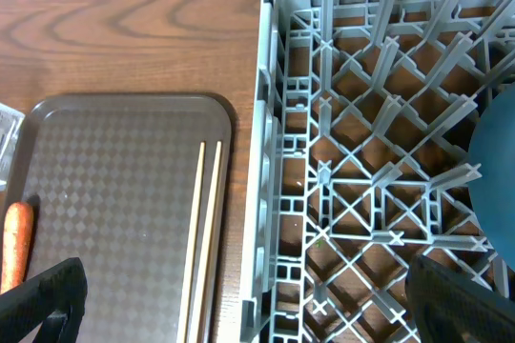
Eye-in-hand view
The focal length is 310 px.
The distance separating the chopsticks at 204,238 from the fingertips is 0.254 meters.
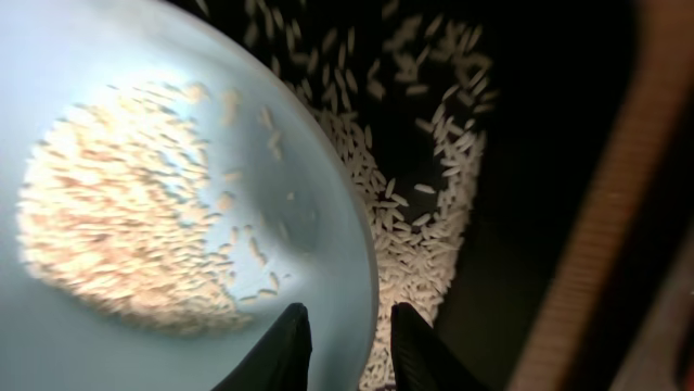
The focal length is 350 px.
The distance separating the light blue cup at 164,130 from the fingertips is 0.083 meters.
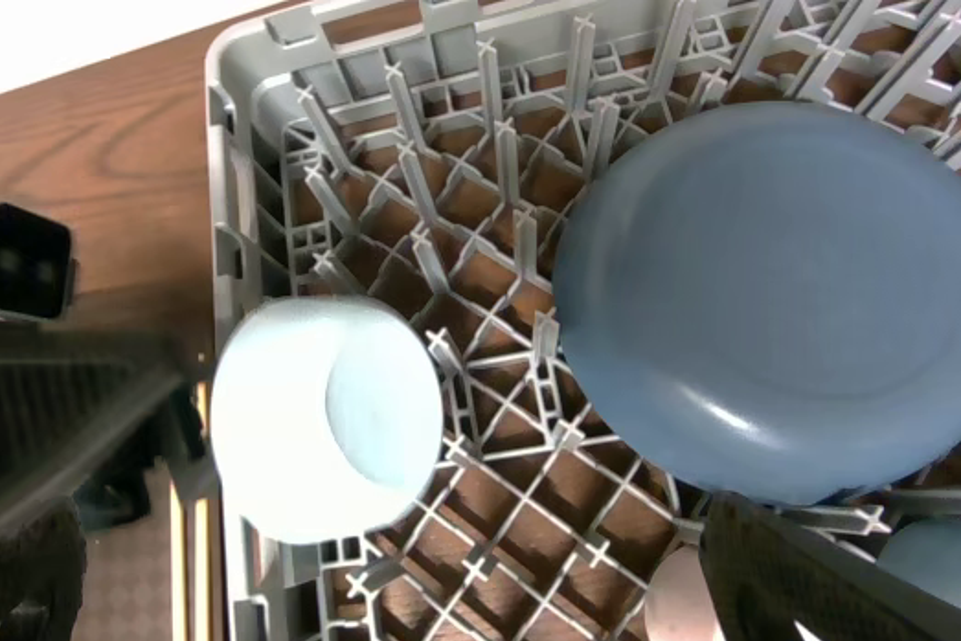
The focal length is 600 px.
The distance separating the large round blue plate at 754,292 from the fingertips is 0.225 meters.
